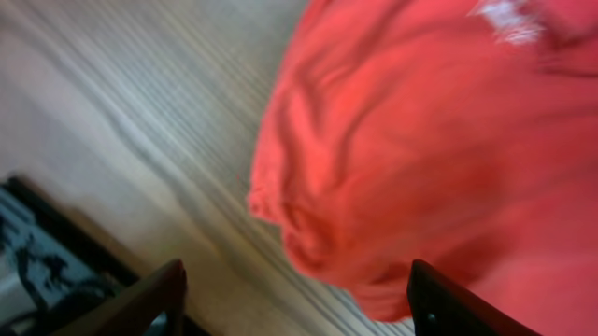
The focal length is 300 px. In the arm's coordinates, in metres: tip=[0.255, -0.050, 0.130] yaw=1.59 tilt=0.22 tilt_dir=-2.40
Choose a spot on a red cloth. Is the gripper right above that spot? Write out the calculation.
Red cloth: at (426, 154)
Spot straight below the gripper: (324, 164)
Error right in the picture ≈ 0.071 m
Error up in the picture ≈ 0.008 m
Picture right, in the arm's axes = (cos(yaw), sin(yaw)) = (cos(1.59), sin(1.59)) = (-0.019, 1.000)
Picture up, in the arm's axes = (-sin(yaw), cos(yaw)) = (-1.000, -0.019)
Move = error right × picture right + error up × picture up = 0.071 × (-0.019, 1.000) + 0.008 × (-1.000, -0.019) = (-0.009, 0.071) m
Target = tip + move = (0.255, -0.050) + (-0.009, 0.071) = (0.246, 0.021) m
Length of the move = √((-0.009)² + 0.071²) = 0.072 m
Lined up (within 0.02 m)? 0.072 ≥ 0.02, so no
